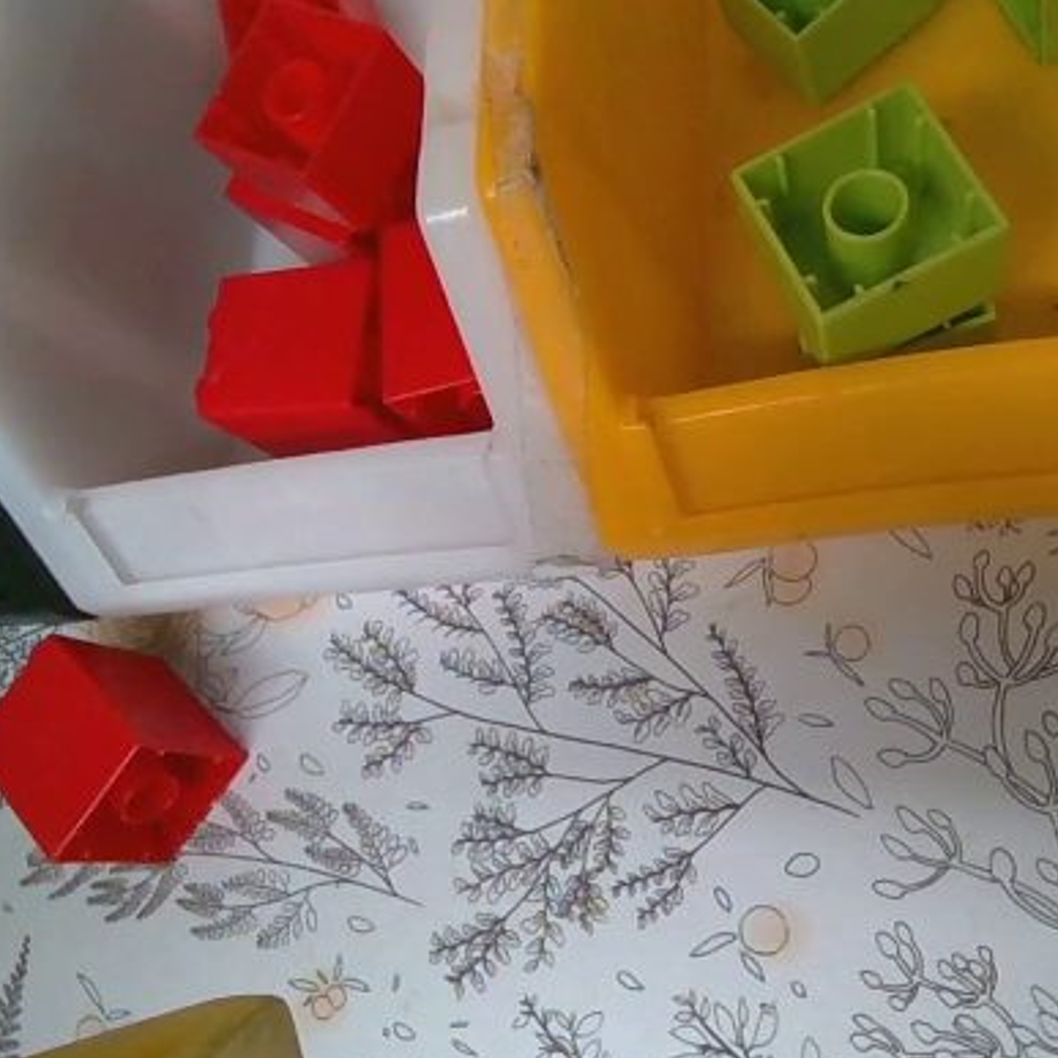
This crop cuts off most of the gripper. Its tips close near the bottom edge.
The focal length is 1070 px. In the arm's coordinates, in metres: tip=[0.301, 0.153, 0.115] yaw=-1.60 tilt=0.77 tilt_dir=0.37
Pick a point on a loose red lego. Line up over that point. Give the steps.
Loose red lego: pixel (105, 750)
Spot straight below the gripper: (888, 974)
Offset right in the picture ≈ -0.148 m
Offset up in the picture ≈ 0.045 m
Picture right, in the arm's axes = (cos(yaw), sin(yaw)) = (cos(-1.60), sin(-1.60)) = (-0.029, -1.000)
Picture up, in the arm's axes = (-sin(yaw), cos(yaw)) = (1.000, -0.029)
Move = offset right · picture right + offset up · picture up = -0.148 · (-0.029, -1.000) + 0.045 · (1.000, -0.029) = (0.049, 0.147) m
New position = tip + move = (0.301, 0.153) + (0.049, 0.147) = (0.350, 0.300) m
Length of the move = √(0.049² + 0.147²) = 0.155 m
Already lined up (within 0.02 m)? 0.155 ≥ 0.02, so no
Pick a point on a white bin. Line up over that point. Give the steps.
White bin: pixel (200, 526)
Spot straight below the gripper: (888, 974)
Offset right in the picture ≈ -0.119 m
Offset up in the picture ≈ 0.085 m
Picture right, in the arm's axes = (cos(yaw), sin(yaw)) = (cos(-1.60), sin(-1.60)) = (-0.029, -1.000)
Picture up, in the arm's axes = (-sin(yaw), cos(yaw)) = (1.000, -0.029)
Move = offset right · picture right + offset up · picture up = -0.119 · (-0.029, -1.000) + 0.085 · (1.000, -0.029) = (0.088, 0.117) m
New position = tip + move = (0.301, 0.153) + (0.088, 0.117) = (0.389, 0.270) m
Length of the move = √(0.088² + 0.117²) = 0.146 m
Already lined up (within 0.02 m)? 0.146 ≥ 0.02, so no
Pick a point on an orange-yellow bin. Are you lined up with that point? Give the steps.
Orange-yellow bin: pixel (969, 416)
Spot straight below the gripper: (888, 974)
Offset right in the picture ≈ 0.025 m
Offset up in the picture ≈ 0.081 m
Picture right, in the arm's axes = (cos(yaw), sin(yaw)) = (cos(-1.60), sin(-1.60)) = (-0.029, -1.000)
Picture up, in the arm's axes = (-sin(yaw), cos(yaw)) = (1.000, -0.029)
Move = offset right · picture right + offset up · picture up = 0.025 · (-0.029, -1.000) + 0.081 · (1.000, -0.029) = (0.080, -0.027) m
New position = tip + move = (0.301, 0.153) + (0.080, -0.027) = (0.381, 0.126) m
Length of the move = √(0.080² + (-0.027)²) = 0.084 m
Lined up (within 0.02 m)? 0.084 ≥ 0.02, so no
